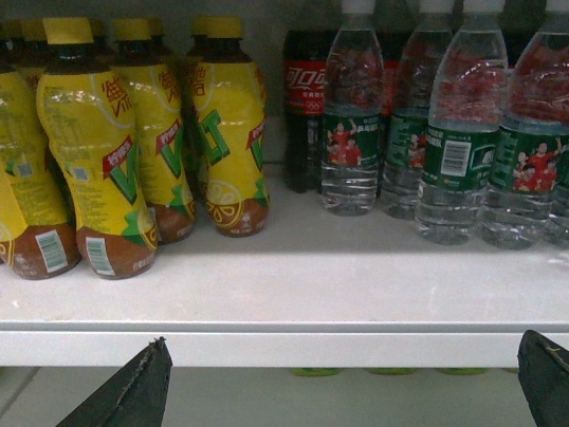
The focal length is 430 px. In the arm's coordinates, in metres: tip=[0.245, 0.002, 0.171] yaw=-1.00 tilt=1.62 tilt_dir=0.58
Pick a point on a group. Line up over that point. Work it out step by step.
Group: at (463, 137)
Spot straight below the gripper: below the image
Error right in the image ≈ 0.136 m
Error up in the image ≈ 0.310 m
Image right, in the arm's axes = (cos(yaw), sin(yaw)) = (cos(-1.00), sin(-1.00)) = (0.540, -0.841)
Image up, in the arm's axes = (-sin(yaw), cos(yaw)) = (0.841, 0.540)
Move = error right × image right + error up × image up = 0.136 × (0.540, -0.841) + 0.310 × (0.841, 0.540) = (0.334, 0.053) m
New position = tip + move = (0.245, 0.002) + (0.334, 0.053) = (0.579, 0.055) m
Distance to move = √(0.334² + 0.053²) = 0.338 m
Lined up to begin with (within 0.02 m)? 0.338 ≥ 0.02, so no
